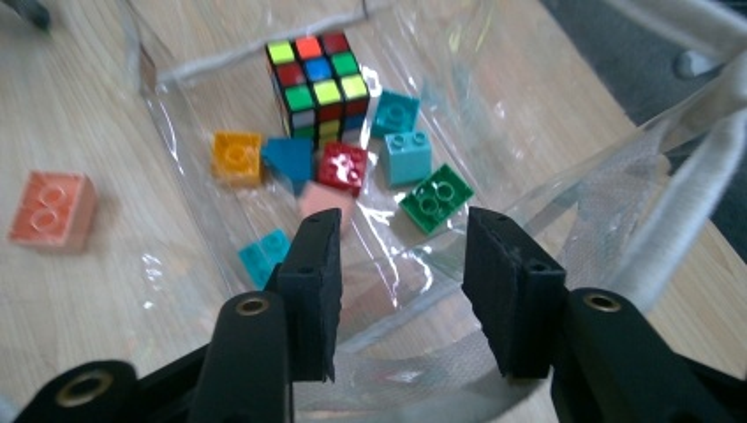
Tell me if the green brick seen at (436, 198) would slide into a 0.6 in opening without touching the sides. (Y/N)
N
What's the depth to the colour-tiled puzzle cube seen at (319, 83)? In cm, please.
Roughly 24.5 cm from the viewpoint.
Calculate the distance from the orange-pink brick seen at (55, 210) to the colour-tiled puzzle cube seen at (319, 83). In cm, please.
Approximately 17.9 cm.
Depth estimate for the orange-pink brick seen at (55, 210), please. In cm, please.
Maybe 23.1 cm.
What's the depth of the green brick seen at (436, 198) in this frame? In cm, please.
I'd say 27.3 cm.
